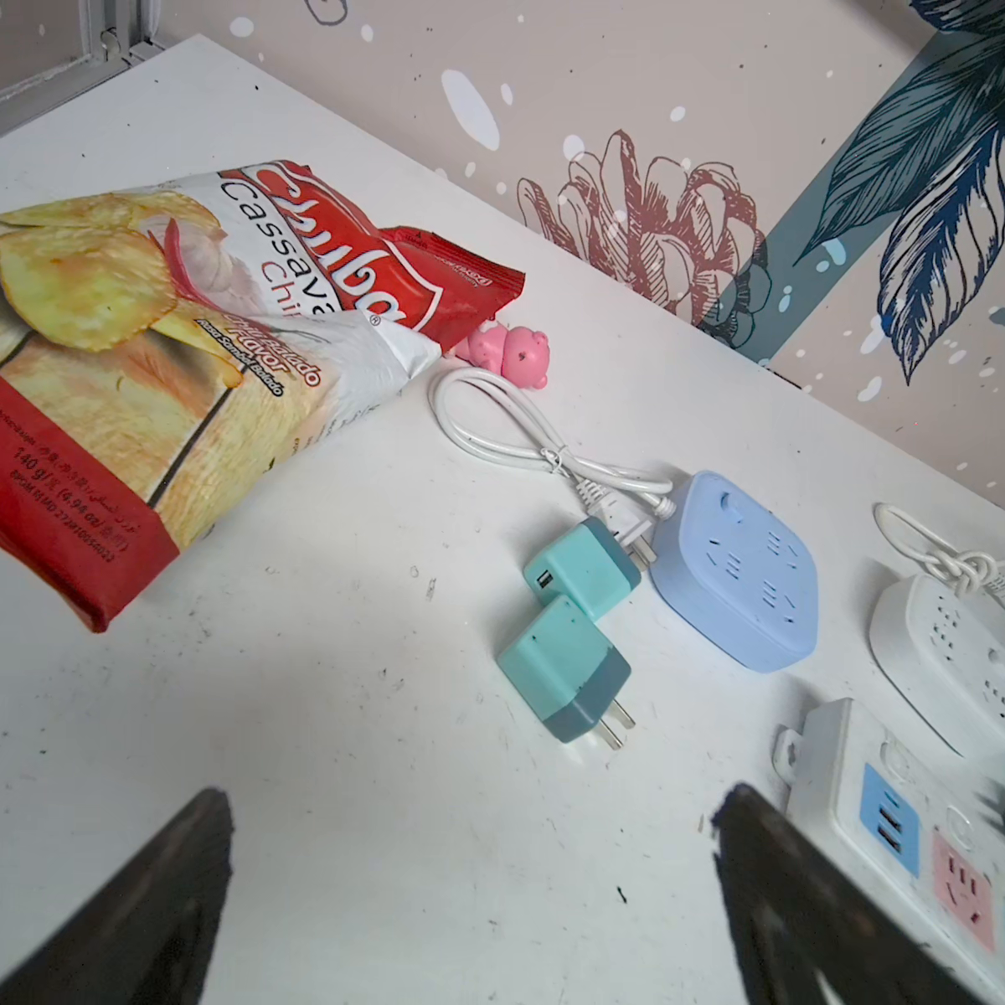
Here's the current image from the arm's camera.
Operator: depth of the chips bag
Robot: About 18.7 cm
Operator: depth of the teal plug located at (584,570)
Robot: About 27.4 cm
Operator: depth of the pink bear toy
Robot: About 34.6 cm
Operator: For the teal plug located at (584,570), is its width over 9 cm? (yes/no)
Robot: No
